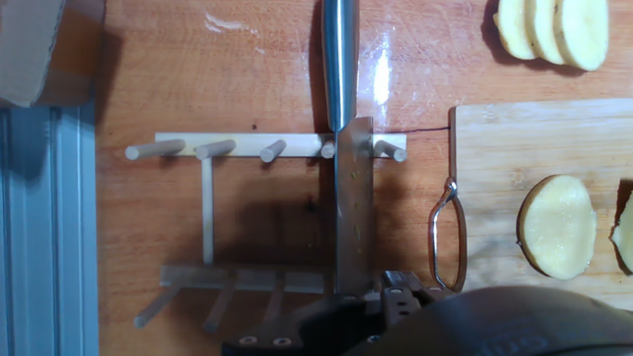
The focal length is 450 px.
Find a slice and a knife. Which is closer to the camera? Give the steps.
Slice: pixel (557, 226), depth ≈ 37.3 cm
Knife: pixel (353, 207), depth ≈ 32.8 cm
Comparison: 32.8 < 37.3
Closer: knife
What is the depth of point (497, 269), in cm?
38.7
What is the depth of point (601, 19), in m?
0.360
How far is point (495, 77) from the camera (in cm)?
38.6
